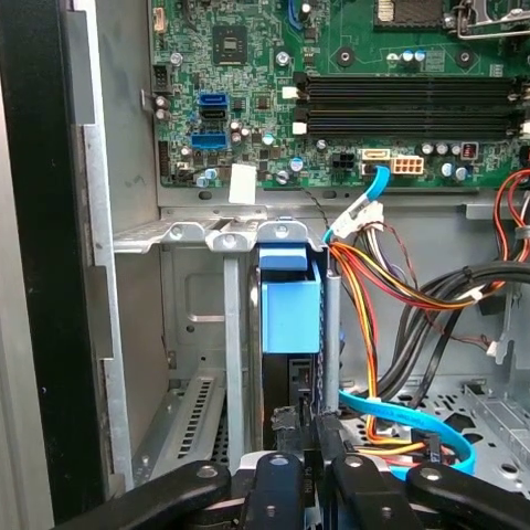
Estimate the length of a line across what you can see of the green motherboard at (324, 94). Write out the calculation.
True size: about 23.0 cm
Edge pixels: (155, 94), (523, 94)
Size in the image = 523 - 155 = 368 px
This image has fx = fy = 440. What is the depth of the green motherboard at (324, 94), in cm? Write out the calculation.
Distance from the camera = focal length * true size / size in the image = 440 * 23.0 / 368 = 27.5 cm
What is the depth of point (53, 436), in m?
0.147
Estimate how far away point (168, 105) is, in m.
0.273
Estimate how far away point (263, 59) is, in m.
0.272
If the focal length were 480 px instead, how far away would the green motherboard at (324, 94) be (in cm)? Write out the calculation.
Distance from the camera = focal length * true size / size in the image = 480 * 23.0 / 368 = 30.0 cm
